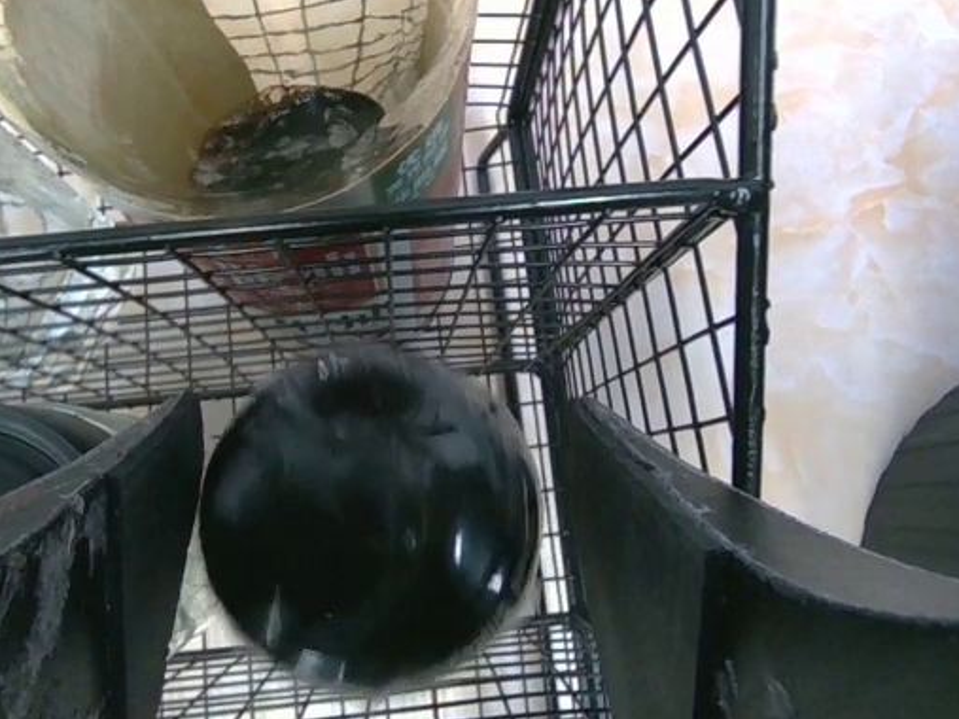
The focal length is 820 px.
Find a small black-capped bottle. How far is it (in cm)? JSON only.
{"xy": [367, 506], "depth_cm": 12.0}
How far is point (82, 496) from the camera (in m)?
0.096
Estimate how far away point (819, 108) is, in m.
0.307
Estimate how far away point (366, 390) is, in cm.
12.9
